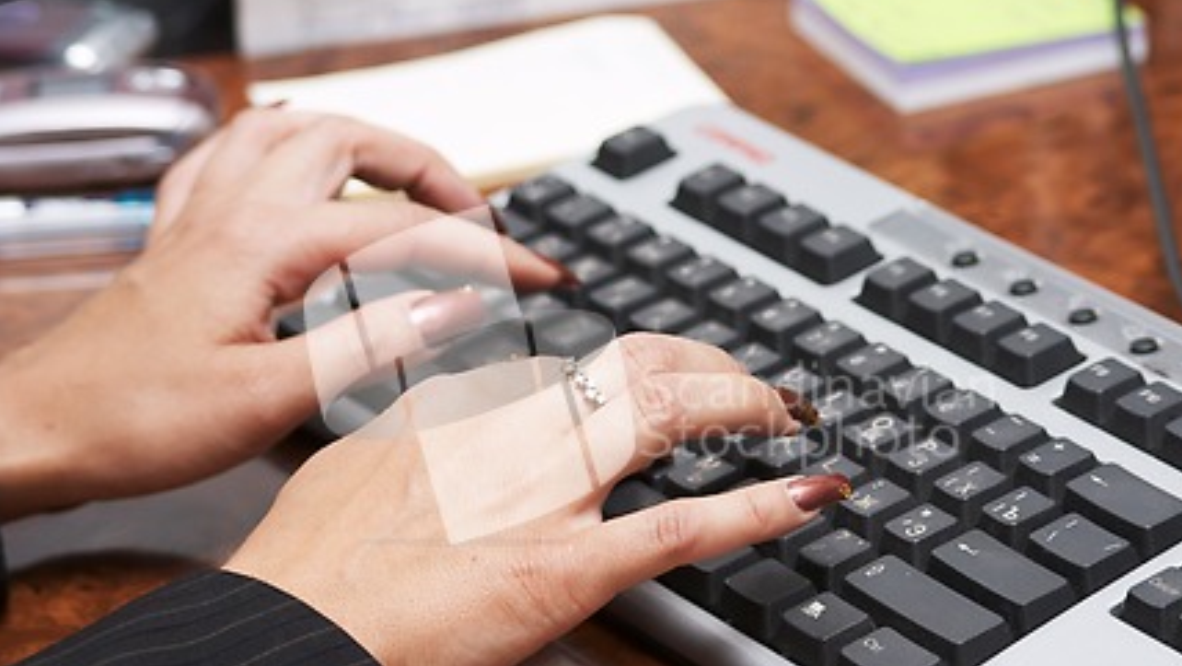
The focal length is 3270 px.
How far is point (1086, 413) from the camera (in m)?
0.799
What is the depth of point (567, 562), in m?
0.765
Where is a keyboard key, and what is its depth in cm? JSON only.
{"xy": [926, 612], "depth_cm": 74.6}
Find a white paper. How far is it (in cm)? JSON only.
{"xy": [515, 95], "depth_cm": 104.7}
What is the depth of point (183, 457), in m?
0.865
